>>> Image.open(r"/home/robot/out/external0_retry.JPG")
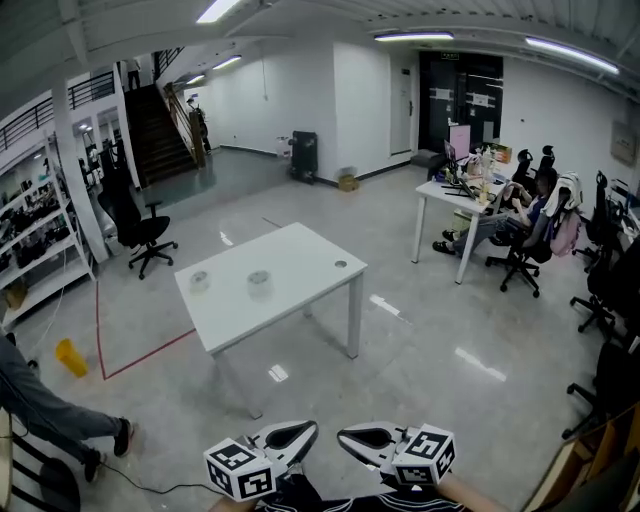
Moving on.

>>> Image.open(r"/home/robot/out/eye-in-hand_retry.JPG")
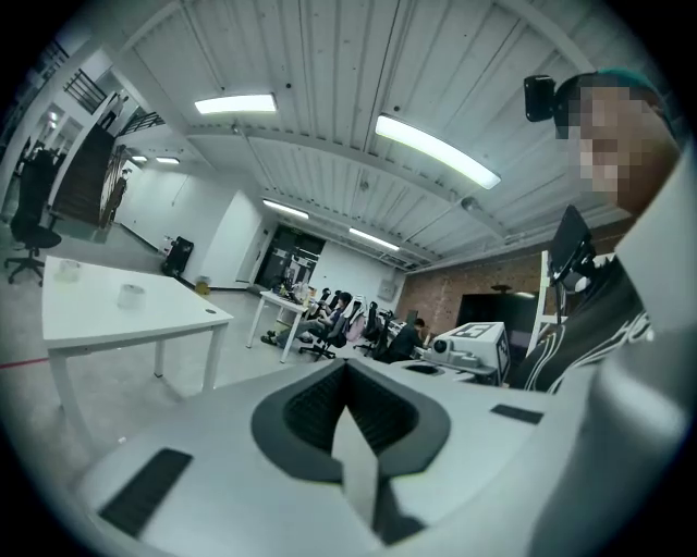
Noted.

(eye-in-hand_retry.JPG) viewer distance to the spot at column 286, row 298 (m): 1.8
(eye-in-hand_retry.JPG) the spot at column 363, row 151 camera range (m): 1.6
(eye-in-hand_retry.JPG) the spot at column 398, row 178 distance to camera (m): 1.6
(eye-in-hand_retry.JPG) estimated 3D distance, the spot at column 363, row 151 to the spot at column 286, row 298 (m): 1.9
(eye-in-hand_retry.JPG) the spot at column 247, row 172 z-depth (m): 2.6
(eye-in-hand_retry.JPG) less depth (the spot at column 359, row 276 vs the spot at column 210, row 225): spot at column 210, row 225
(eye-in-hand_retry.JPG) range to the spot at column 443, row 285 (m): 2.8
